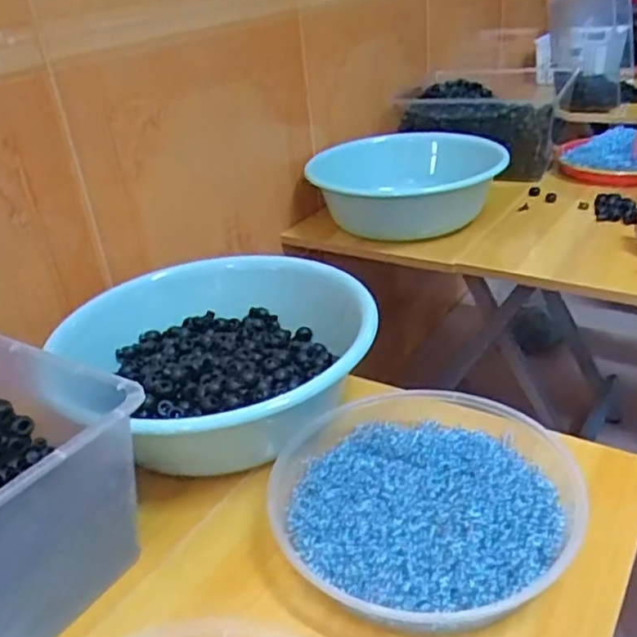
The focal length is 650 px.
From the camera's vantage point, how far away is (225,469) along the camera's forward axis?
55.7 cm

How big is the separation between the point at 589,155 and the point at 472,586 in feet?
2.757

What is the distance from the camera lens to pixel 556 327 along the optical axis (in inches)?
56.24

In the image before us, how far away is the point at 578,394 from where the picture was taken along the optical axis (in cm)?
127.4

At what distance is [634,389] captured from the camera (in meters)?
1.288

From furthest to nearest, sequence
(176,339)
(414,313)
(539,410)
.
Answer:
(414,313)
(539,410)
(176,339)

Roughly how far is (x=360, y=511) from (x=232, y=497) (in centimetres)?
11.4

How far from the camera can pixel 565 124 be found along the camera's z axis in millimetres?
1508

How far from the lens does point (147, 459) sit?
545mm

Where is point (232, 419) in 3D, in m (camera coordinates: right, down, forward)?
(-0.064, 0.076, 0.489)

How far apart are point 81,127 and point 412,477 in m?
0.493

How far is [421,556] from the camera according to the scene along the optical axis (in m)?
0.453

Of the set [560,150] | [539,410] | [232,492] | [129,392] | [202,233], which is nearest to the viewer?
[129,392]

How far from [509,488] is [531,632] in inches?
4.28

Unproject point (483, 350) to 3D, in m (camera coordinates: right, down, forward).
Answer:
(0.306, 0.059, 1.208)

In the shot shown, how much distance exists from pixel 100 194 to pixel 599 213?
694mm

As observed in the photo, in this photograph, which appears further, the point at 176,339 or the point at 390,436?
the point at 176,339

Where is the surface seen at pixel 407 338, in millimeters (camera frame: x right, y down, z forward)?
(227, 50, 1660)

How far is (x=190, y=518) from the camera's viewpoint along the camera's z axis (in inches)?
21.15

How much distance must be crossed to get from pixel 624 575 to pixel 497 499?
0.097m

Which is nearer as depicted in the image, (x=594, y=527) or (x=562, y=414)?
(x=594, y=527)

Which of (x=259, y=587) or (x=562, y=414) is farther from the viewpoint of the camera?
(x=562, y=414)

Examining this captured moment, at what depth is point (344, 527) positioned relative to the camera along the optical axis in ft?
1.581
